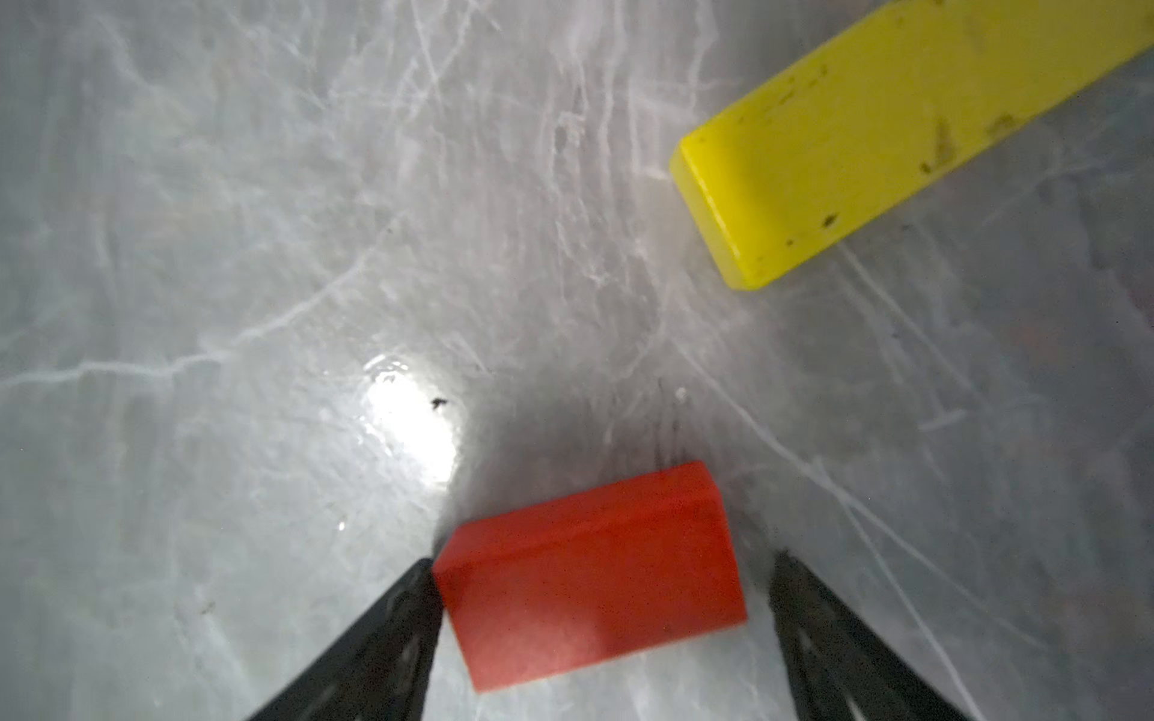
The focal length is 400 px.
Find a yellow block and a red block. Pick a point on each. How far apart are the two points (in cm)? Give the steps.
Yellow block: pixel (939, 73), depth ≈ 6.9 cm
Red block: pixel (598, 574), depth ≈ 8.1 cm
Difference across the image ≈ 10.4 cm
Depth difference = 8.1 - 6.9 = 1.2 cm
Distance = √(difference across the image² + depth difference²) = √(10.4² + 1.2²) = 10.5 cm
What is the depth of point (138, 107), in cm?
8.0
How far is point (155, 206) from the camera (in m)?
0.082
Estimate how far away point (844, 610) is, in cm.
7.6
